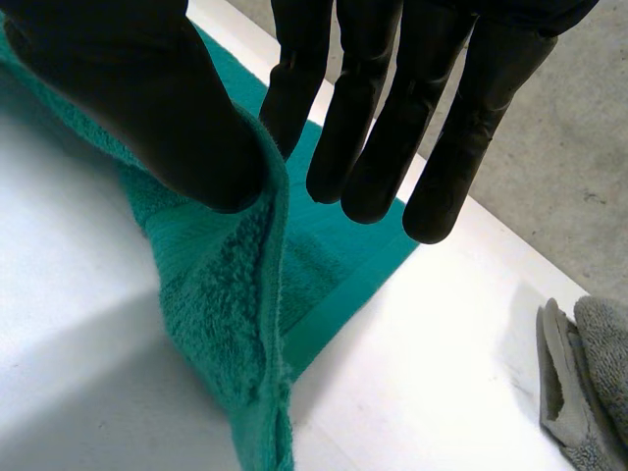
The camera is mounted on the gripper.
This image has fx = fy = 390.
How far into the scene is the spot at (156, 290), counting from the camera in millimetres? Don't use digits.
one hundred seventy-nine millimetres
How far into the scene is the spot at (133, 280), counting from the camera in millimetres? Don't use digits.
one hundred seventy-seven millimetres
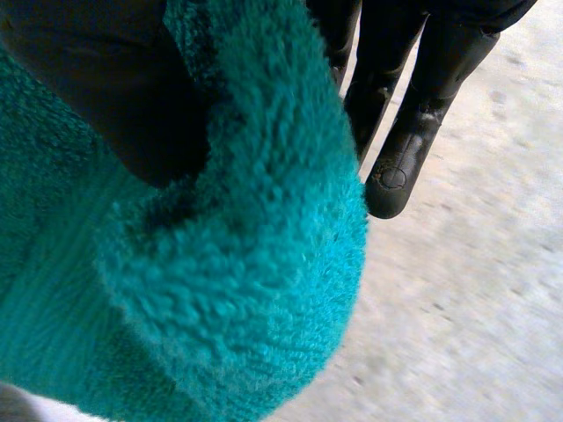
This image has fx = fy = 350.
How far into the scene is the spot at (423, 268), counting from the camera in millimetres? Don't use digits.
four hundred fifty-four millimetres
How far into the scene is the spot at (527, 186), counting from the camera in millimetres? Don't use digits.
four hundred fifty-eight millimetres
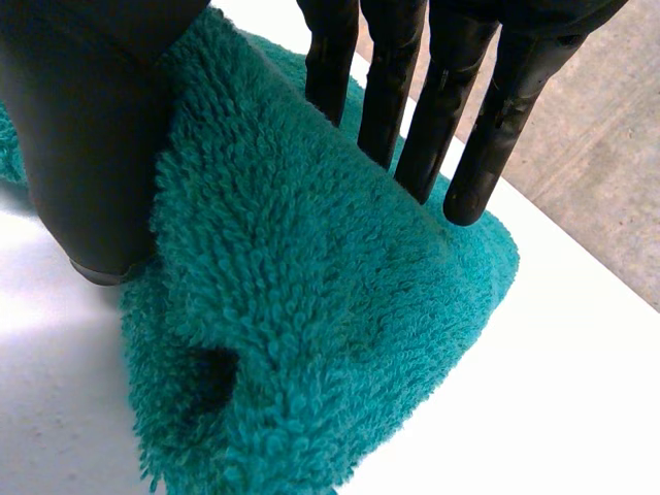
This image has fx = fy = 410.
How far into the scene is the spot at (606, 41), counting from the camera in millimetres? Don't use digits.
five hundred fifty-four millimetres
How far into the scene is the spot at (639, 130), counting from the camera in millimetres? Don't use digits.
five hundred thirty-four millimetres
